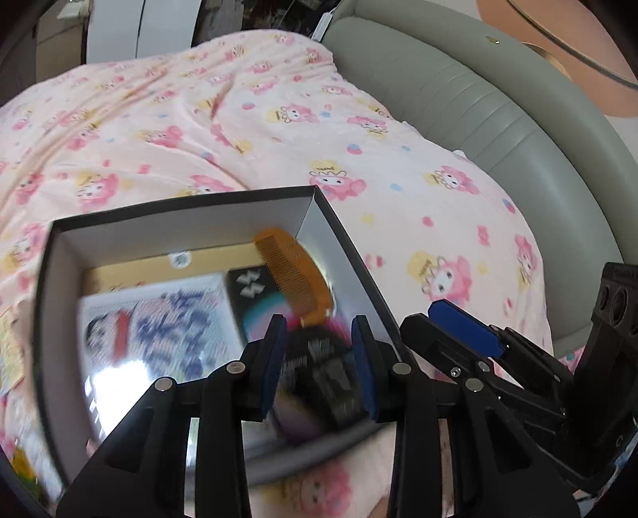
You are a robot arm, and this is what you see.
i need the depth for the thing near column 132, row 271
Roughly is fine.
Maybe 8 inches.
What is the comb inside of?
An open grey box with black edges
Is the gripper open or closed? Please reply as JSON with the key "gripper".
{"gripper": "open"}
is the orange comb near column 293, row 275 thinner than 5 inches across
yes
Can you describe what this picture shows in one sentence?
A black robotic gripper reaches over an open box holding a comb and other small items, set on a bed with pink cartoon-print fabric and a grey padded headboard.
